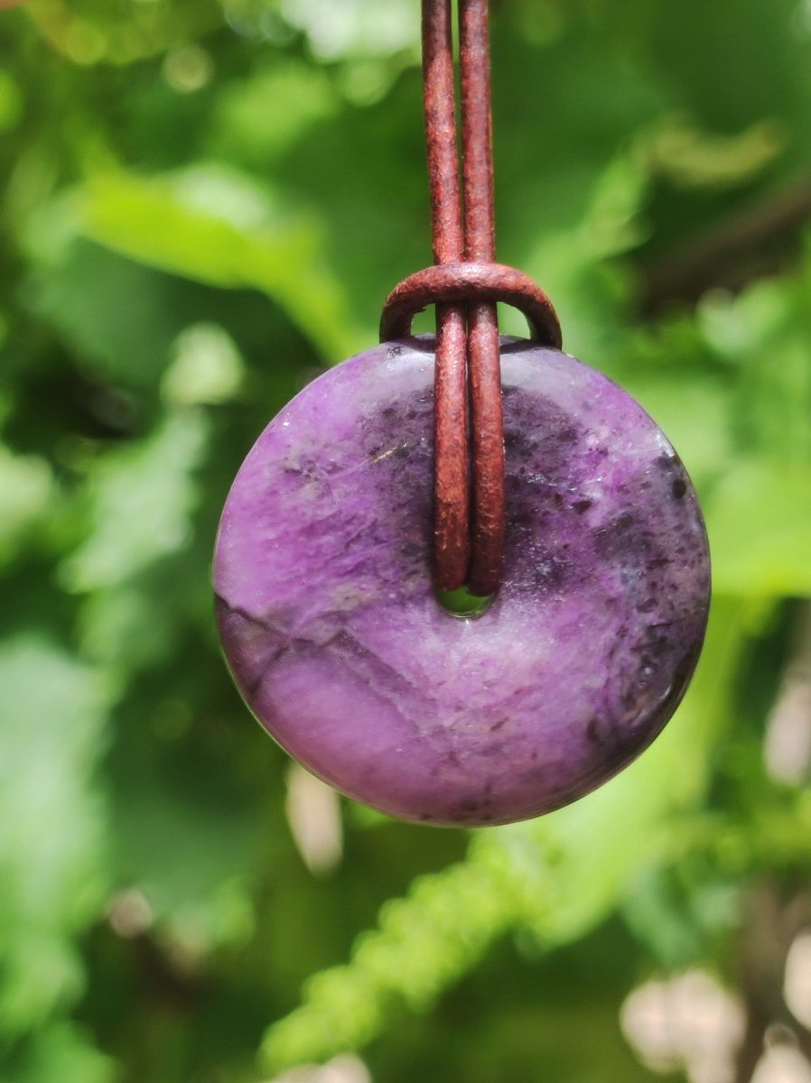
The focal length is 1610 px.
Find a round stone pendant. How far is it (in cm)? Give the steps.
Location: (422, 660)
Edge pixels: (214, 573), (703, 607)
Size in pixels = sqrt((703 - 214)**2 + (607 - 573)**2) = 490 px
Real size ~ 3.2 cm
Distance from the camera = focal length * real size / size in pixels = 1610 * 3.2 / 490 = 10.5 cm
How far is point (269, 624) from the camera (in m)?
0.105
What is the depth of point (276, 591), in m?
0.105
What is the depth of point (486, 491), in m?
0.102
